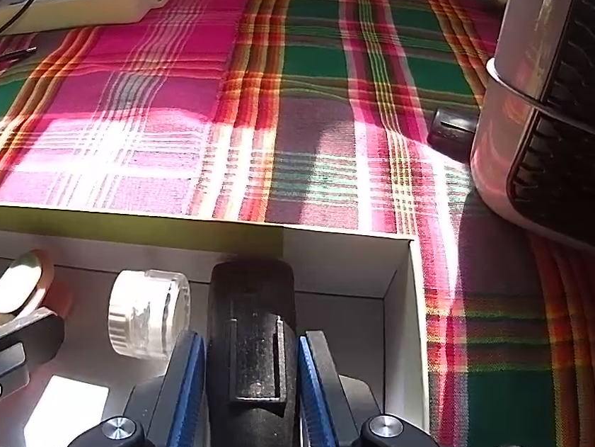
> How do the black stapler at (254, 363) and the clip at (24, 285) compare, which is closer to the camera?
The black stapler is closer to the camera.
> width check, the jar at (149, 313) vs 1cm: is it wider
yes
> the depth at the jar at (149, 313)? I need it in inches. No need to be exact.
Close to 5in.
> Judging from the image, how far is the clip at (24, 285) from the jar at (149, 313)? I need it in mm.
I get 50mm.
